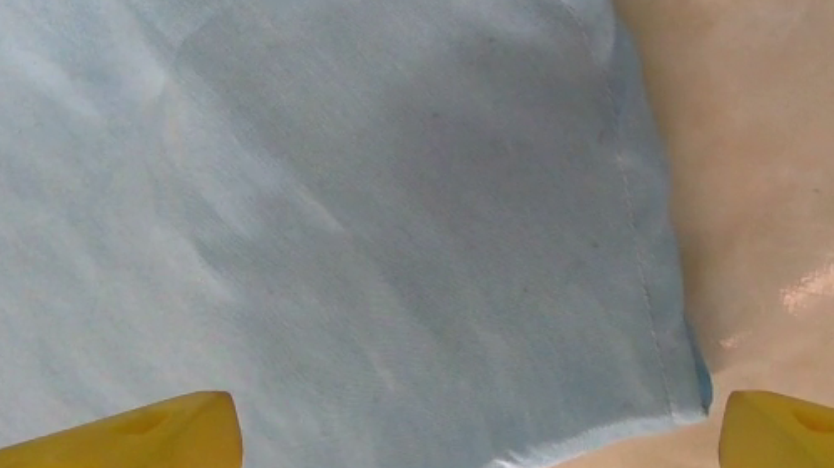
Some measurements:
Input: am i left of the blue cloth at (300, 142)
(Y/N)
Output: N
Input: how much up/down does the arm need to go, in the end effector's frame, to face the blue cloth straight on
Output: Up by 0.9cm
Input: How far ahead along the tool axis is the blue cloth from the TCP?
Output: 8.2cm
